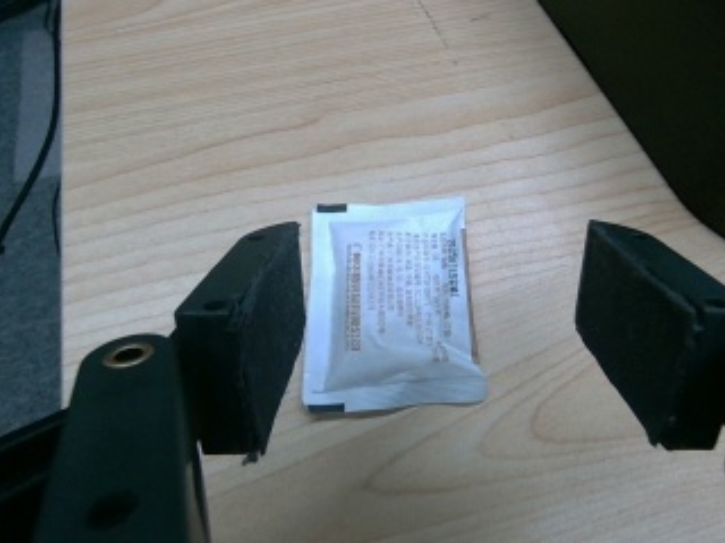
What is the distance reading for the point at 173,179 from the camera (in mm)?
175

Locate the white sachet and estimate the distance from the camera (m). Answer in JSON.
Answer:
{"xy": [395, 306], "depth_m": 0.143}

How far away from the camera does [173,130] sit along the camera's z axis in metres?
0.186

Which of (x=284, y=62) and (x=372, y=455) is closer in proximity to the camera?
(x=372, y=455)

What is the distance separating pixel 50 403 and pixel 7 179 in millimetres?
503

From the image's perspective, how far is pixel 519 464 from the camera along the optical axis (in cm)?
12.5

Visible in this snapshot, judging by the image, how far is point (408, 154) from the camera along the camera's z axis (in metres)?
0.179

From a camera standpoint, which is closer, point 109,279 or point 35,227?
point 109,279

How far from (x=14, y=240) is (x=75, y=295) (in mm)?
979

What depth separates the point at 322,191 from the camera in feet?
0.562

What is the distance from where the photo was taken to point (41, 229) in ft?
3.187

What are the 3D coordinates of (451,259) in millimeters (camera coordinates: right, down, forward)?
(28, -4, 149)

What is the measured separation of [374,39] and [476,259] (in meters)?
0.116

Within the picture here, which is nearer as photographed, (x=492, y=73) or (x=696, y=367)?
(x=696, y=367)

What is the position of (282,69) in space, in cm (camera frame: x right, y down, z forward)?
(-3.2, -8.2, 20.4)

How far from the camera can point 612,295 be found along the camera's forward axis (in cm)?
8.9

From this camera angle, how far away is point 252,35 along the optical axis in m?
0.215

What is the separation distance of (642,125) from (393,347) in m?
0.130
